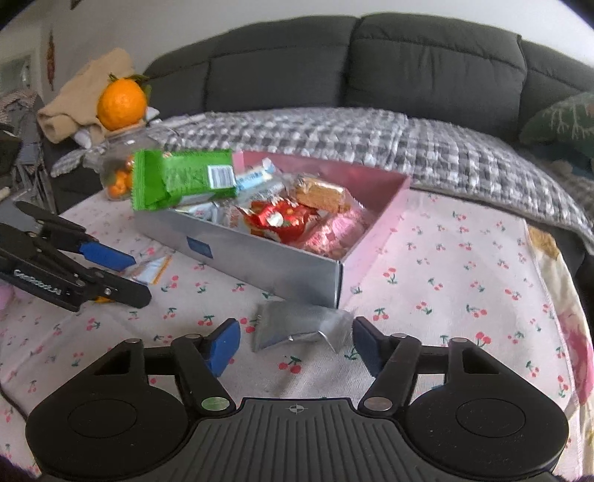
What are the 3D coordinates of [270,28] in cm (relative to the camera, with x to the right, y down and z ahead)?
(-10.9, -92.0, 83.3)

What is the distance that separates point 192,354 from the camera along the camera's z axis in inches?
3.13

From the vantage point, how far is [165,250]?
0.261m

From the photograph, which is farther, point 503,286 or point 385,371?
point 503,286

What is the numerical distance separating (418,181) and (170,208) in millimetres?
293

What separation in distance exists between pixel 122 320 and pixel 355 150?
1.131 feet

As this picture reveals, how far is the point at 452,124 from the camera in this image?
2.095 ft

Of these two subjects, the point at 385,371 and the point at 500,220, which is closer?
the point at 385,371

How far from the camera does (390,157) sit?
1.127 ft

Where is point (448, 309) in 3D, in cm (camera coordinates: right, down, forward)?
(11.0, 3.9, 17.8)

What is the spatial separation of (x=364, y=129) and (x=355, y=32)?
692 millimetres

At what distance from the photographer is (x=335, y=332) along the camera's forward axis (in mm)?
154

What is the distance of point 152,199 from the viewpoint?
0.212m

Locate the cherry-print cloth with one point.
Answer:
[464, 267]

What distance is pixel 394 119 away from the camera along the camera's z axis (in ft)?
2.005

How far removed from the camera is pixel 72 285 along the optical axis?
0.124 metres

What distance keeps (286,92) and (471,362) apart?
973 millimetres

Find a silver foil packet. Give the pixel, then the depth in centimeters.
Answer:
(297, 324), 15.3 centimeters

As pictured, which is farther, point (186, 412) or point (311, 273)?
point (311, 273)
